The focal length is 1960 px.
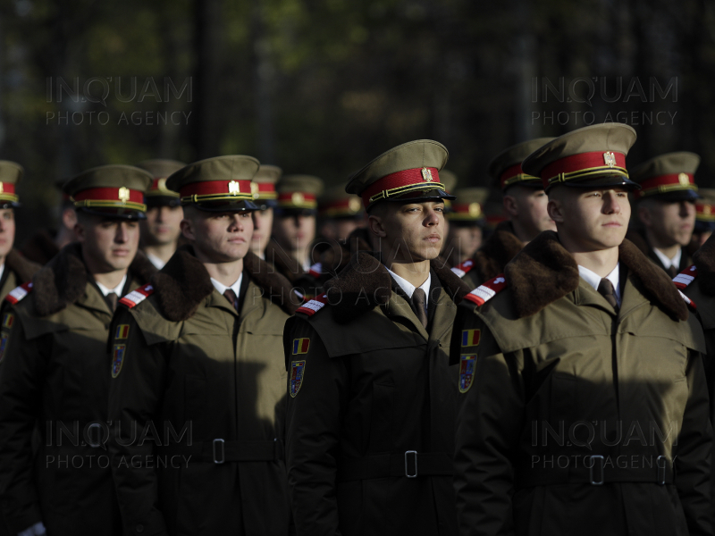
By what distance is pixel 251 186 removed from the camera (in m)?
11.4

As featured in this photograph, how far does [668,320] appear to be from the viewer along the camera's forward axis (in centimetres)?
815

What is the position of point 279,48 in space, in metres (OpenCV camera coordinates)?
(-2.94, -8.26, 73.56)

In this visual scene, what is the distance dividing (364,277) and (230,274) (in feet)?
7.20

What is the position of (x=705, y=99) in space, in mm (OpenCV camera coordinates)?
(6304, -3051, 35412)

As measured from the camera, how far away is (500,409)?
7762mm

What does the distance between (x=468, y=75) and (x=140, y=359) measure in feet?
163

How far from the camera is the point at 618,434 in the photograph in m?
7.68

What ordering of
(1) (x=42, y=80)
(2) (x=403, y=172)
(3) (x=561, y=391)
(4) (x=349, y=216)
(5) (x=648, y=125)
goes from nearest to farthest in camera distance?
(3) (x=561, y=391) < (2) (x=403, y=172) < (4) (x=349, y=216) < (5) (x=648, y=125) < (1) (x=42, y=80)

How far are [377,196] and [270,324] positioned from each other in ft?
6.08

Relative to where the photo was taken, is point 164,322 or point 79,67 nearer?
point 164,322

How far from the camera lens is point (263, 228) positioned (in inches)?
621

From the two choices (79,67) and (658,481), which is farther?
(79,67)

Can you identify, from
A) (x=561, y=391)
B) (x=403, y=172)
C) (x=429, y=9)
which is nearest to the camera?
(x=561, y=391)

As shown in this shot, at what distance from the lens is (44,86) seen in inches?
2374

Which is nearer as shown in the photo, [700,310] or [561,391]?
[561,391]

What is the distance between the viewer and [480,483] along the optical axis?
24.9 ft

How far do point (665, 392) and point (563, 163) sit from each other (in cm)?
108

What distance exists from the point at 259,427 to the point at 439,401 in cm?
182

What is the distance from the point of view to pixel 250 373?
10570mm

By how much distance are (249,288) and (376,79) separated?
2314 inches

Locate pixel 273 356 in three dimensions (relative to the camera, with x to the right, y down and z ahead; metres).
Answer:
(-0.47, 0.49, 10.82)

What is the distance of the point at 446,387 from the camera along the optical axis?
29.3 feet
